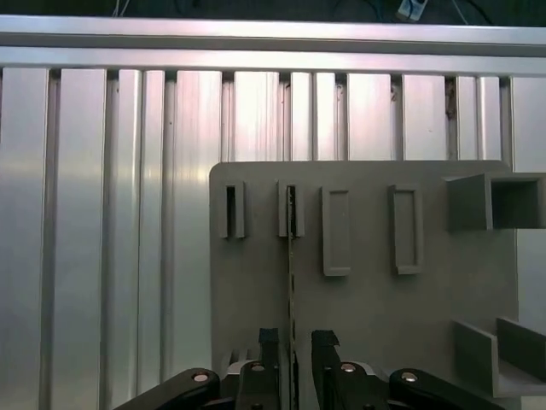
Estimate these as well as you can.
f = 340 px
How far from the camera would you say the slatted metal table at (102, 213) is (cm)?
About 22.8 cm.
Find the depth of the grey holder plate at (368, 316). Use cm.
Roughly 22.3 cm.
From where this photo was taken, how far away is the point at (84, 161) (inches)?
Depth: 9.0 in.
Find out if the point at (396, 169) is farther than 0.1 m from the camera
Yep
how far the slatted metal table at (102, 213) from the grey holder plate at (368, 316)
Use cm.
approx 19.1 cm
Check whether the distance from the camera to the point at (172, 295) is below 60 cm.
Yep
